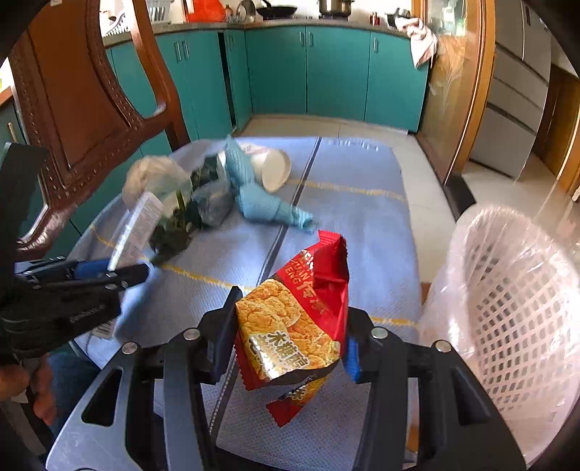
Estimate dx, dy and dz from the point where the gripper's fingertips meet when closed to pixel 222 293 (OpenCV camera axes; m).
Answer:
(-0.055, 0.012, 0.049)

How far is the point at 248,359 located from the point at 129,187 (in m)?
0.27

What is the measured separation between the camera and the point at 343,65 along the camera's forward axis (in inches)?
43.53

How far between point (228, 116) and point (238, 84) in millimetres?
250

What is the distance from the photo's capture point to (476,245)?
16.5cm

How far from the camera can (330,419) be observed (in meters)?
0.11

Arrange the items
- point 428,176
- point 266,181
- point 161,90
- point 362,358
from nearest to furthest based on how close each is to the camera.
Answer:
point 362,358 → point 266,181 → point 161,90 → point 428,176

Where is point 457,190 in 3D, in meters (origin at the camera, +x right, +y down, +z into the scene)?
(0.908, -0.238, 0.917)

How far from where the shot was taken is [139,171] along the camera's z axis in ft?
0.78

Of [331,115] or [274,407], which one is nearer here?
[274,407]

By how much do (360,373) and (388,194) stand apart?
0.23m

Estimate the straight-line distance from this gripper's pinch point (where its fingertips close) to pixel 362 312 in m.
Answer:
0.05

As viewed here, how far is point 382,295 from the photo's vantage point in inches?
6.49

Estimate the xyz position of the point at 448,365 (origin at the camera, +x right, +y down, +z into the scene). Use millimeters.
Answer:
(56, 45, 52)

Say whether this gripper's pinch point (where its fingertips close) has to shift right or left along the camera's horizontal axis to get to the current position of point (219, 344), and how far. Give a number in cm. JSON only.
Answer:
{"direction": "left", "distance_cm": 2.5}

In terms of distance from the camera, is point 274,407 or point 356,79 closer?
point 274,407

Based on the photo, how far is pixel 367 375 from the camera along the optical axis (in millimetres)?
61

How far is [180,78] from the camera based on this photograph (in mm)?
695

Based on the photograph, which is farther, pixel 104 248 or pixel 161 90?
pixel 161 90

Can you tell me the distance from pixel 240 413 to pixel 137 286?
0.15 metres

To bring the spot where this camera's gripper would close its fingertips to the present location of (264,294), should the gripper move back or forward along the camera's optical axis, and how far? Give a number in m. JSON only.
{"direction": "back", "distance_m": 0.031}

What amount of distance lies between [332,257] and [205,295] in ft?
0.42

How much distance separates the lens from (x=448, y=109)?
829mm

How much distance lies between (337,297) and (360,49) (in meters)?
1.56

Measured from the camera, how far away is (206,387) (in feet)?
0.41

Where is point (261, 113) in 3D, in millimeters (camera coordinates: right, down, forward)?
(-191, -922, 1506)

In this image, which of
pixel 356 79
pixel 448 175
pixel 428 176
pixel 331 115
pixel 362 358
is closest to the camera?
pixel 362 358
